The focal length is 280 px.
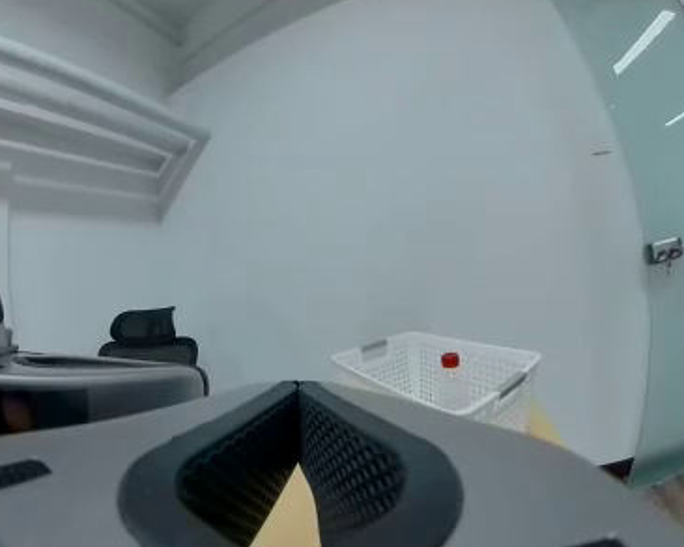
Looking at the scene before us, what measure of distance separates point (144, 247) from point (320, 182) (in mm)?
1170

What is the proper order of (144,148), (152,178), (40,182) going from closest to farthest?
(40,182), (144,148), (152,178)

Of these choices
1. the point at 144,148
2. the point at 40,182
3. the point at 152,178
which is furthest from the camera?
the point at 152,178

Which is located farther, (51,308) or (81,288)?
(81,288)

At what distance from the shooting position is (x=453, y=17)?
1000mm

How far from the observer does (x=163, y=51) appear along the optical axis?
1.514 m

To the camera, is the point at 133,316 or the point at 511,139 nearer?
the point at 511,139

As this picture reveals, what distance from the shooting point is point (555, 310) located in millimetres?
1011

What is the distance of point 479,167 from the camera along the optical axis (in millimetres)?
1056

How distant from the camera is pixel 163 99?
5.043 ft

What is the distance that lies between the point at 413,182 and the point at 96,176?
1681mm

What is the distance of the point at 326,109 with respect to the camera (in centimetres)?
121.9

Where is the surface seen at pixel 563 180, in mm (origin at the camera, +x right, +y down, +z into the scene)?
(888, -342, 962)

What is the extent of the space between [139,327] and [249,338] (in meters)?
0.552

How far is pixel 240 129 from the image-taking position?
4.487ft

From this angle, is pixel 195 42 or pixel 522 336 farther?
pixel 195 42

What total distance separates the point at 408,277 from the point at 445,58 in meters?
0.987

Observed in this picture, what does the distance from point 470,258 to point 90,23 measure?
2547 millimetres

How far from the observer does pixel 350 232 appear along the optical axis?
1231 millimetres

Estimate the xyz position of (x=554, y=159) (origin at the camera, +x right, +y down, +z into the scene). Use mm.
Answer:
(861, -426, 964)

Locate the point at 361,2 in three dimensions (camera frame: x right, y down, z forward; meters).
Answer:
(0.153, -1.402, 1.110)

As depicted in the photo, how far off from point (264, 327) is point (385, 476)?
1.407 meters

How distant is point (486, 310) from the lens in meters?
1.092
